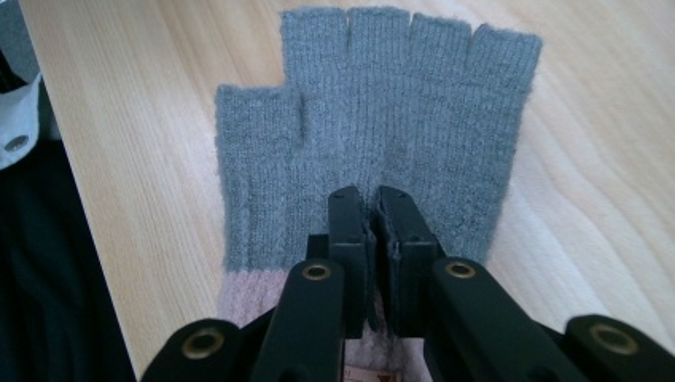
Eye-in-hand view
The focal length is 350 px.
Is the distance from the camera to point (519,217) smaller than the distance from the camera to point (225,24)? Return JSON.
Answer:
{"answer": true}
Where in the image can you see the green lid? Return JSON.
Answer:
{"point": null}
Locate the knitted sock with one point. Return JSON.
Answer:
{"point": null}
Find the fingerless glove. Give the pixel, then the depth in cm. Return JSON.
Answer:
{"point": [374, 120], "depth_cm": 13}
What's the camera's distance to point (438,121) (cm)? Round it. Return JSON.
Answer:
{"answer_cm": 13}
